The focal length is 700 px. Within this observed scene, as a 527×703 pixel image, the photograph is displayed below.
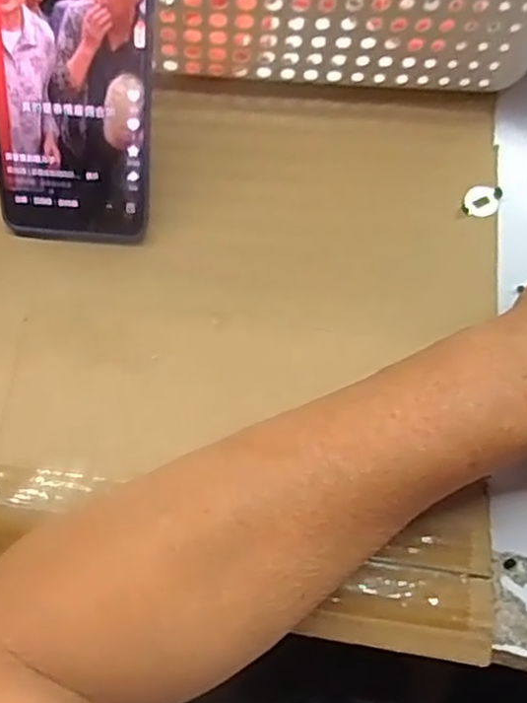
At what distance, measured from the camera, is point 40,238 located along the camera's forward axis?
0.361 meters

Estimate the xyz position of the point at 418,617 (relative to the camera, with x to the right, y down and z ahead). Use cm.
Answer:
(6.6, 11.6, 30.6)

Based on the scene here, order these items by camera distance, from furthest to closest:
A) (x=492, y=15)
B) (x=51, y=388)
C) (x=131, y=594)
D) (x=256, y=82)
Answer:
1. (x=256, y=82)
2. (x=492, y=15)
3. (x=51, y=388)
4. (x=131, y=594)

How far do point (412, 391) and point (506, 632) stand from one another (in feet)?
0.406

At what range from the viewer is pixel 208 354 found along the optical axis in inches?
13.51

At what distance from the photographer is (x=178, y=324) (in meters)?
0.349

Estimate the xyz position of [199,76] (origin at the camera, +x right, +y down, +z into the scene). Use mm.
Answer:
(-38, -154, 408)

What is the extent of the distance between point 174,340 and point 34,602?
0.146 meters

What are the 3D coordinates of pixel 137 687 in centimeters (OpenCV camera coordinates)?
(-4.7, 12.6, 24.7)

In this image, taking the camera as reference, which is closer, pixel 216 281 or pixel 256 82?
pixel 216 281

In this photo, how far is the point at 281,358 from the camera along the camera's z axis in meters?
0.344

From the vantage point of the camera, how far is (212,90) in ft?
1.340

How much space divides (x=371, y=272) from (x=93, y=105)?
15.8 centimetres

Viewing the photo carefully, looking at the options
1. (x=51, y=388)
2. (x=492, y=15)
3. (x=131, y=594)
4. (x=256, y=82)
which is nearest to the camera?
(x=131, y=594)

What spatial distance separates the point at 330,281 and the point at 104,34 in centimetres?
15.5

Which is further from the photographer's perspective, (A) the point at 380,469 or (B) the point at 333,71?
(B) the point at 333,71

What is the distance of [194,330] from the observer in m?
0.348

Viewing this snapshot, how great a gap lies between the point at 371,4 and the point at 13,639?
0.329m

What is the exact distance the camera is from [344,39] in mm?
383

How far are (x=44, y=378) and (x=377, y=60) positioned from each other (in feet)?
0.801

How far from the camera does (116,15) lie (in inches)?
12.04

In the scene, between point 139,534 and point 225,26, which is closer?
point 139,534

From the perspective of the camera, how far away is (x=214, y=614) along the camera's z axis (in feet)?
0.809
